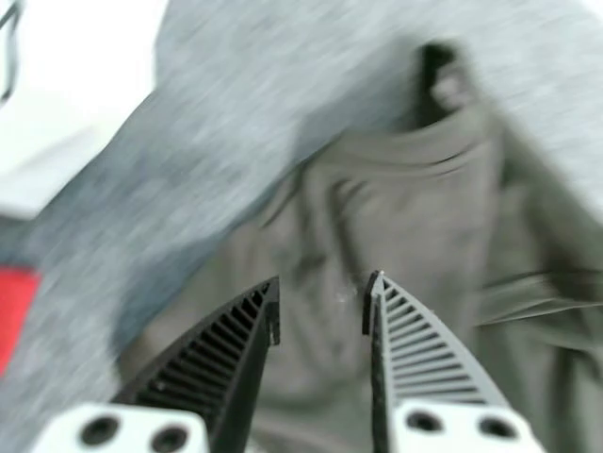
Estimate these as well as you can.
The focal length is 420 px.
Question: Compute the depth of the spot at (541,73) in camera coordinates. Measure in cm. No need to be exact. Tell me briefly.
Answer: From the viewpoint of this photo, the spot at (541,73) is 31 centimetres away.

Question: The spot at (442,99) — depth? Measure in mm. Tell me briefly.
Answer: In this image, the depth of the spot at (442,99) is roughly 270 millimetres.

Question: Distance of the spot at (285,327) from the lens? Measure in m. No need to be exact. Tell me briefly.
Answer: The distance between the lens and the spot at (285,327) is 0.20 metres.

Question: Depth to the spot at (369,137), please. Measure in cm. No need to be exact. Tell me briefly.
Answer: The spot at (369,137) sits 25 centimetres from the camera.

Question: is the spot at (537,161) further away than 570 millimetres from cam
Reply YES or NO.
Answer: NO

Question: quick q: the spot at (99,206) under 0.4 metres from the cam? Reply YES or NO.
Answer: YES

